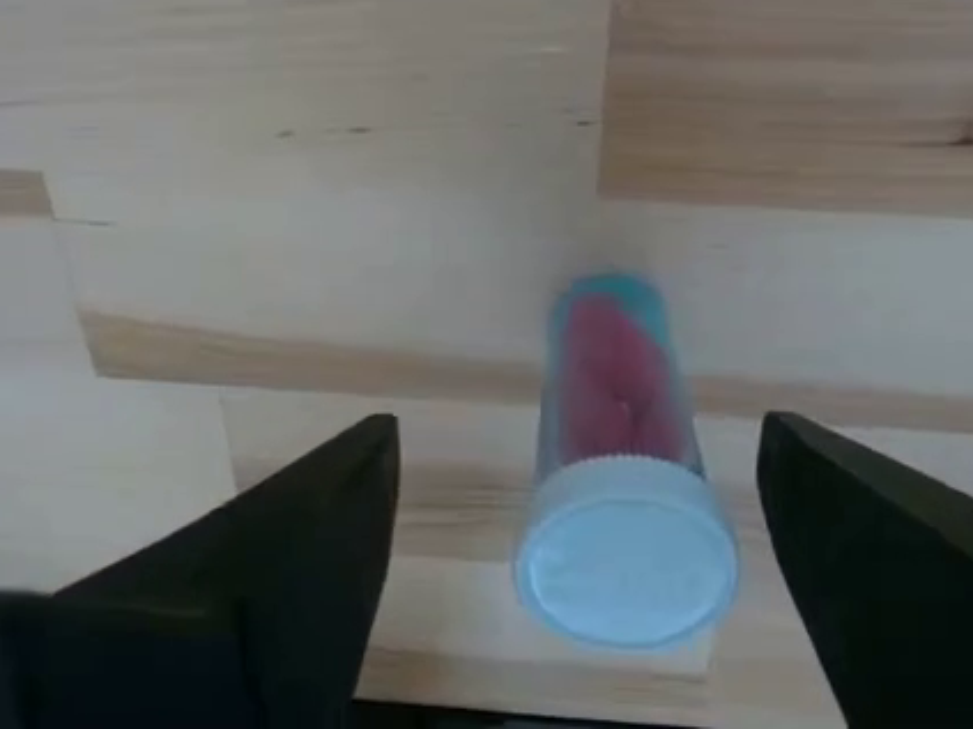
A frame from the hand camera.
what's the side-to-side gap from the fingers to the red-filled bottle at x=619, y=474
Give it in centimeters. Number only. Use signs: + is right. 0.2
Estimate depth: the red-filled bottle at x=619, y=474. Give it in centimeters. Number only. 8.4
